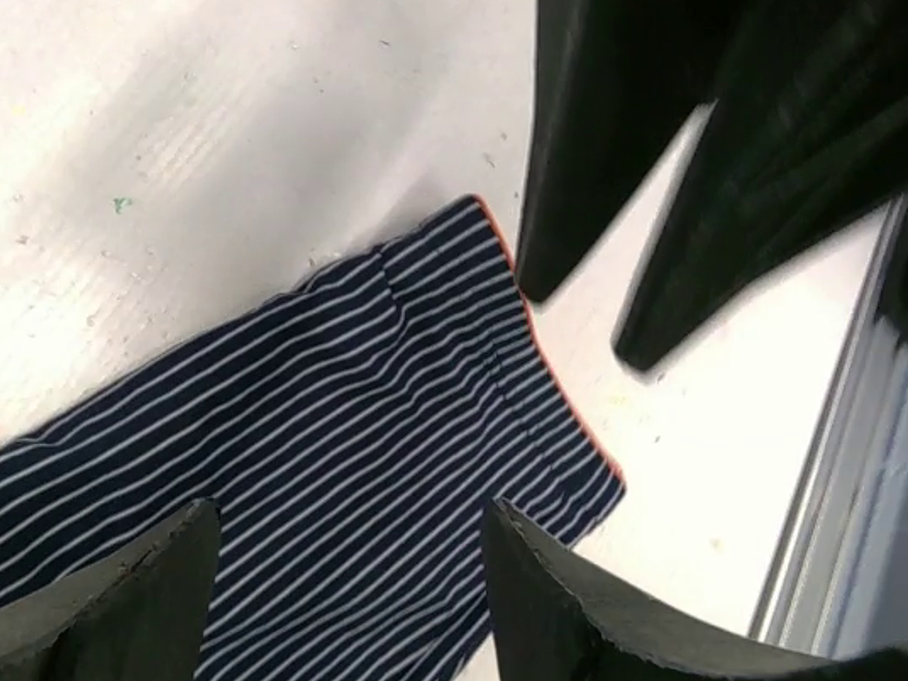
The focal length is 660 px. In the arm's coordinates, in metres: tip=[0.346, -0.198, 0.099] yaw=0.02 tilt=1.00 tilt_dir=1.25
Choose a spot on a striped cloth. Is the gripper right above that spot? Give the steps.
Striped cloth: at (353, 419)
Going straight down, the gripper lands at: (240, 486)
Gap right in the picture: about 0.042 m
Gap up in the picture: about 0.024 m
Picture right, in the arm's axes = (cos(yaw), sin(yaw)) = (cos(0.02), sin(0.02)) = (1.000, 0.020)
Picture up, in the arm's axes = (-sin(yaw), cos(yaw)) = (-0.020, 1.000)
Move = gap right * picture right + gap up * picture up = 0.042 * (1.000, 0.020) + 0.024 * (-0.020, 1.000) = (0.042, 0.025) m
New position = tip + move = (0.346, -0.198) + (0.042, 0.025) = (0.388, -0.173) m
Distance to move = sqrt(0.042^2 + 0.025^2) = 0.049 m
Lined up (within 0.02 m)? 0.049 >= 0.02, so no
